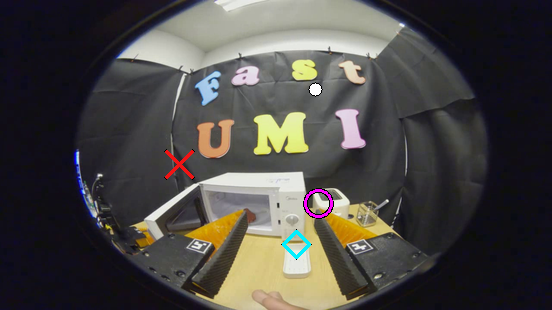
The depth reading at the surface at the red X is 85.8cm.
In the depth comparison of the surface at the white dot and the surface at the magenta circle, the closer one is the surface at the magenta circle.
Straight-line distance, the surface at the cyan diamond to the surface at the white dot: 100.1cm.
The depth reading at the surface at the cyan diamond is 36.3cm.
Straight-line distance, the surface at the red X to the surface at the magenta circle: 98.2cm.
